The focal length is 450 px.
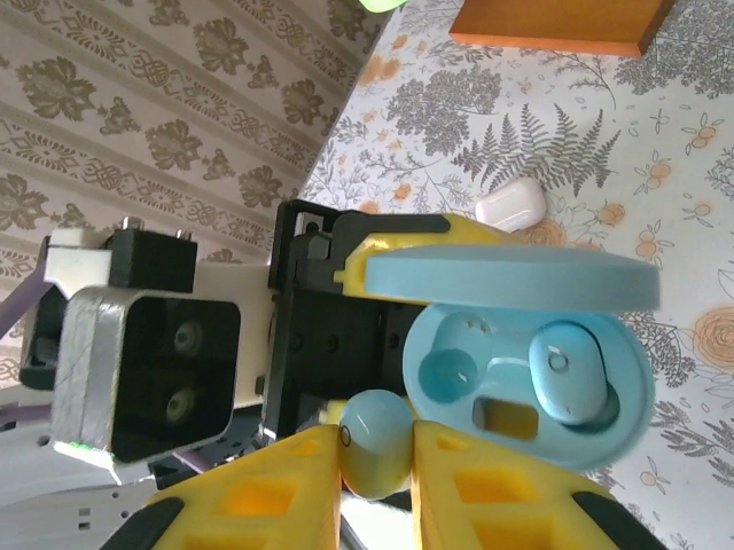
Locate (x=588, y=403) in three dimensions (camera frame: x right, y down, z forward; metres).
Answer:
(0.045, 0.027, 0.092)

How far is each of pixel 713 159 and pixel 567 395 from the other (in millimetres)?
312

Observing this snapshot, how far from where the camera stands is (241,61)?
23.41 inches

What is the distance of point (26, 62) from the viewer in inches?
18.45

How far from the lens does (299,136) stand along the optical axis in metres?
0.69

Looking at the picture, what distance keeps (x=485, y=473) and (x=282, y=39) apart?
2.183 ft

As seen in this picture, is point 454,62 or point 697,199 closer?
point 697,199

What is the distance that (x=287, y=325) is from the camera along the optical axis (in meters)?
0.15

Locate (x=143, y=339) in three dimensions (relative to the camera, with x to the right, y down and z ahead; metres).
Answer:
(-0.054, 0.015, 0.105)

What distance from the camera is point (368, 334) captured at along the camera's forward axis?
0.565 ft

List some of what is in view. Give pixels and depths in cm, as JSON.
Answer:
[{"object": "table", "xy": [688, 149], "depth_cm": 32.2}]

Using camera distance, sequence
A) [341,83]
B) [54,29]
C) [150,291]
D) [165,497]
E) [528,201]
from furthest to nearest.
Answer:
[341,83] → [54,29] → [528,201] → [150,291] → [165,497]

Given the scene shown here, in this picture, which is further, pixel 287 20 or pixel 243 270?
pixel 287 20

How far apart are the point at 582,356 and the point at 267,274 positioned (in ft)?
0.36

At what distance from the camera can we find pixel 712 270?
0.962 ft

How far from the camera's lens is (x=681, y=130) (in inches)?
12.93

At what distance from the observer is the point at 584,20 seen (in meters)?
0.39

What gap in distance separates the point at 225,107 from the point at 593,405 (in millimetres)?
624
